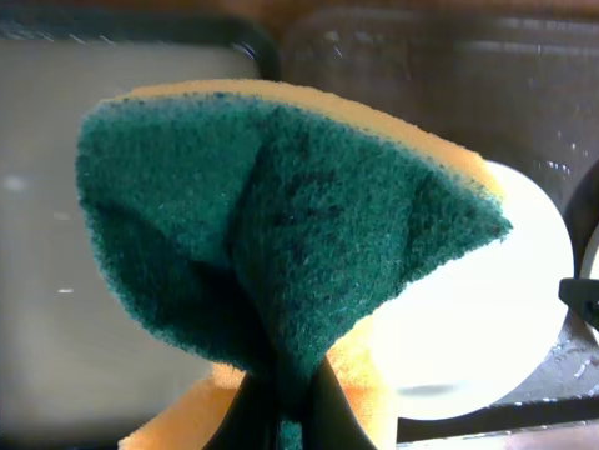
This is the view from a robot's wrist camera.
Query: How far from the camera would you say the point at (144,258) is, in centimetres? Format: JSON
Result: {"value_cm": 7.8}
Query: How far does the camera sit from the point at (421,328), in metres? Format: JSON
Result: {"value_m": 0.296}
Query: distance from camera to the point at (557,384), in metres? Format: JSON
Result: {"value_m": 0.335}
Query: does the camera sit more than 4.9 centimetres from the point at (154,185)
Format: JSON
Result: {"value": true}
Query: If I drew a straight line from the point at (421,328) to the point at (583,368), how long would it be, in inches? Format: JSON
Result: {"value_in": 6.3}
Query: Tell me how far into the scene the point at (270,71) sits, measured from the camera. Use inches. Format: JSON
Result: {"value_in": 9.6}
